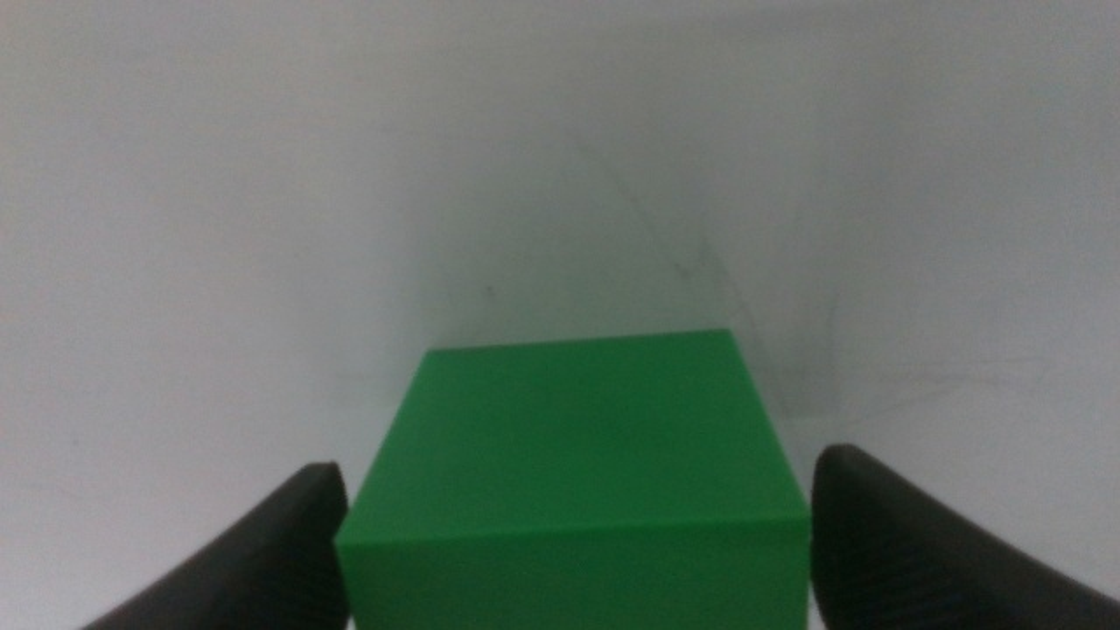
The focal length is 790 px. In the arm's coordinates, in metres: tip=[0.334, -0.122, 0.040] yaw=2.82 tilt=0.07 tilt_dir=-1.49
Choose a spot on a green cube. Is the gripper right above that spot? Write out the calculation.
Green cube: at (581, 473)
Where the gripper would land: (593, 509)
Offset right in the picture ~ -0.002 m
Offset up in the picture ~ 0.014 m
Picture right, in the arm's axes = (cos(yaw), sin(yaw)) = (cos(2.82), sin(2.82)) = (-0.949, 0.316)
Picture up, in the arm's axes = (-sin(yaw), cos(yaw)) = (-0.316, -0.949)
Move = offset right * picture right + offset up * picture up = -0.002 * (-0.949, 0.316) + 0.014 * (-0.316, -0.949) = (-0.003, -0.014) m
New position = tip + move = (0.334, -0.122) + (-0.003, -0.014) = (0.331, -0.136) m
Length of the move = sqrt((-0.003)**2 + (-0.014)**2) = 0.014 m
Lined up (within 0.02 m)? 0.014 < 0.02, so yes
